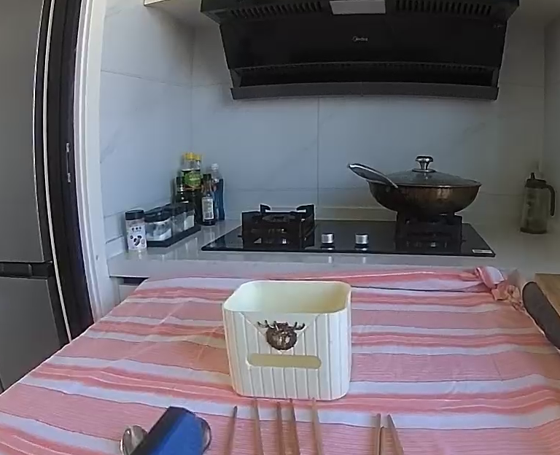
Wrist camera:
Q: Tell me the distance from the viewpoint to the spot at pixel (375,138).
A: Roughly 1497 millimetres.
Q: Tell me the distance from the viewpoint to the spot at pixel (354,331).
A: Roughly 755 millimetres.
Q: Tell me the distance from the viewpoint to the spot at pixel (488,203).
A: Roughly 1424 millimetres.
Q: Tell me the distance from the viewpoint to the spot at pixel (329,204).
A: Roughly 1579 millimetres.
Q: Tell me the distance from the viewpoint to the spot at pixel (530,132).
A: Roughly 1345 millimetres.
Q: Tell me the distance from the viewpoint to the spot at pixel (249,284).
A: Roughly 667 millimetres.
